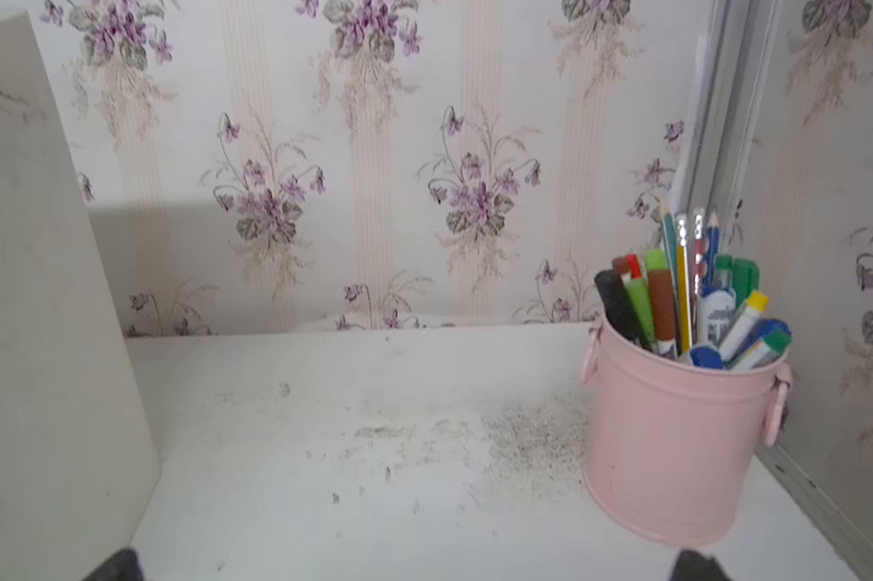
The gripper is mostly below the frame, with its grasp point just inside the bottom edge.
Hey, is the pink pen cup seen at x=678, y=427 within 10 cm of your fingertips right now? -> No.
